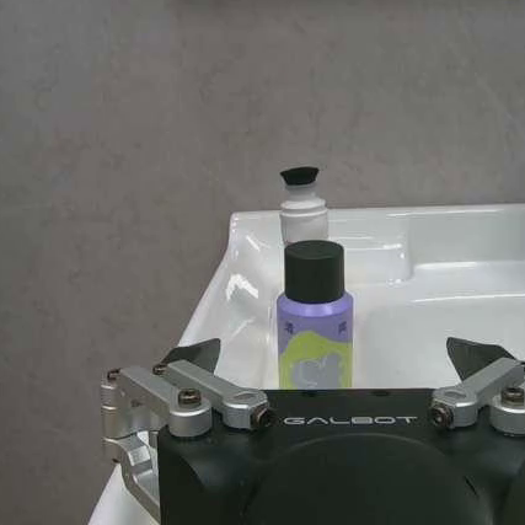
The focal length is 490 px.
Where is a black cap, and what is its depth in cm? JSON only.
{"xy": [314, 261], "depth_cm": 26.1}
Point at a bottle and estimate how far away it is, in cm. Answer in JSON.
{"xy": [314, 304], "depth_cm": 27.0}
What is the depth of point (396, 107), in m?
0.579
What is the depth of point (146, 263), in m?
0.625
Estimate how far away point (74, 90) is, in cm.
56.6
